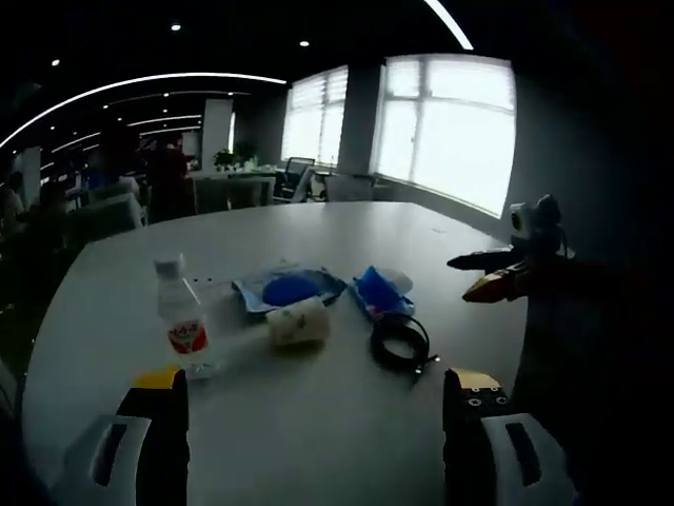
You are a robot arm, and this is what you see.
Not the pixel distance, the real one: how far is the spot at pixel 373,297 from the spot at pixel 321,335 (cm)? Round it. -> 17 cm.
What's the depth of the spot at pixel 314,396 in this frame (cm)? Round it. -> 26 cm.
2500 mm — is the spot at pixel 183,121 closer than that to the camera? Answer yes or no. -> No.
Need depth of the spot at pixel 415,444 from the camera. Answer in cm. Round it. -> 20 cm.
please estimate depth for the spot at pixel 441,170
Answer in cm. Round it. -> 197 cm.
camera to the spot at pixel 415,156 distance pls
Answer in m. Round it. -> 2.18 m.
